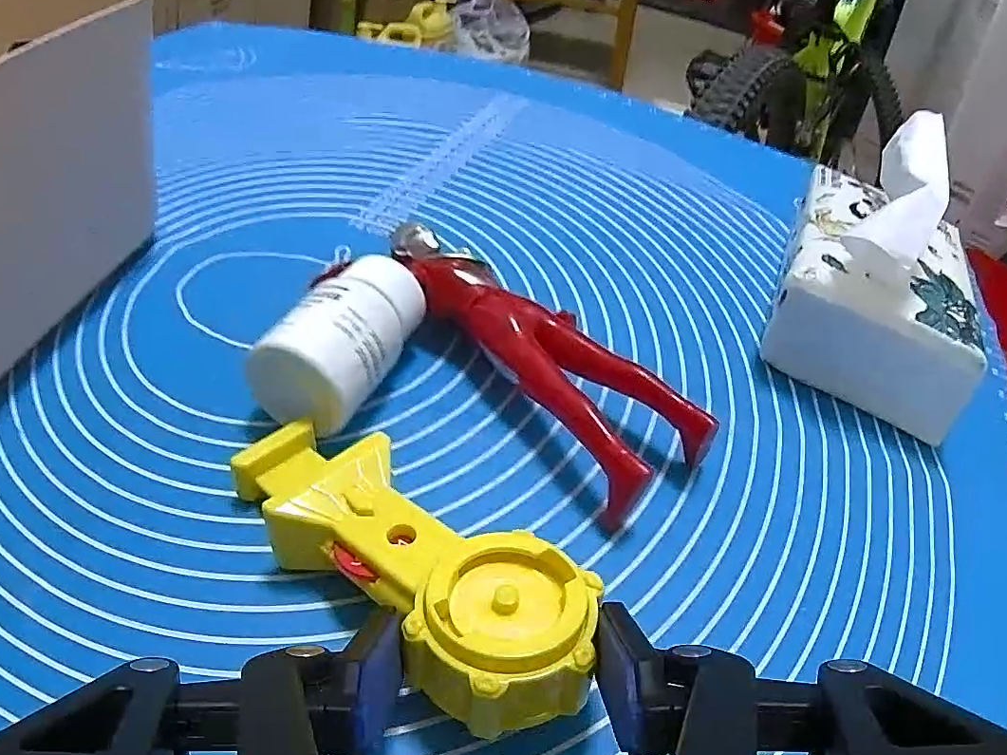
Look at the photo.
(1) If a divider were set up midway between the yellow toy launcher and the white bottle at column 316, row 365, which compartment would the white bottle at column 316, row 365 end up in, from the camera's view: right or left?
Solution: left
(2) Suppose the yellow toy launcher slid a tiny bit right within the picture. Would its on-screen distance from the white bottle at column 316, row 365 grow?
Solution: yes
(3) If we cropped this photo down to only its left half, would the tissue box at column 902, row 352 still be in it?
Solution: no
(4) A rope from the camera is just long enough to reach the white bottle at column 316, row 365. Would it reach the yellow toy launcher too?
Solution: yes
